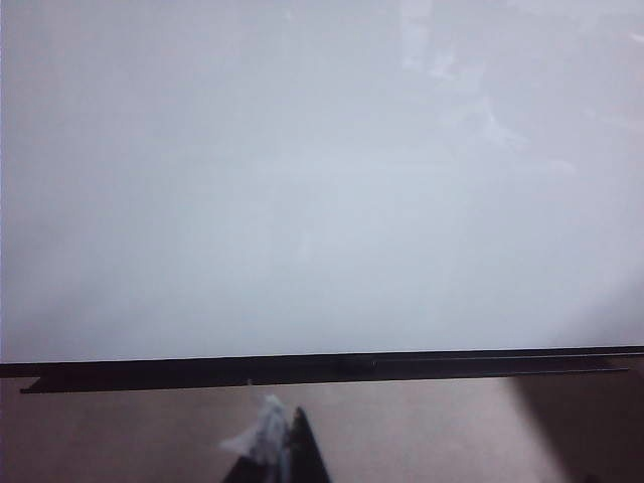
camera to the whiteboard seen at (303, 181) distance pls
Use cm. 39.2 cm from the camera.
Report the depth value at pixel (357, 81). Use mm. It's 362 mm away.
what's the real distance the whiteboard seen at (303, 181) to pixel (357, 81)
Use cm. Straight line: 9.3 cm.
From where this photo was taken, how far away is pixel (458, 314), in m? Estimated at 0.467 m.
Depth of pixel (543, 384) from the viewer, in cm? It's about 46.1 cm away.
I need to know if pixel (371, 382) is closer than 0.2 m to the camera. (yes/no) no
